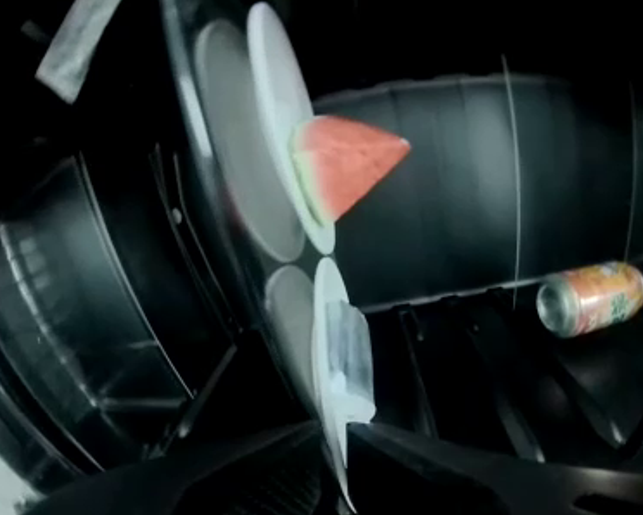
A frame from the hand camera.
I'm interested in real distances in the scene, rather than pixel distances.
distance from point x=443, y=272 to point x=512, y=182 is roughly 145mm
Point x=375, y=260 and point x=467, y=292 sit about 135mm from each other.
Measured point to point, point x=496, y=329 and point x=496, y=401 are 103mm apart.
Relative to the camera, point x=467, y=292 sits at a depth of 322mm.
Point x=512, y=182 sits 278mm from the camera.
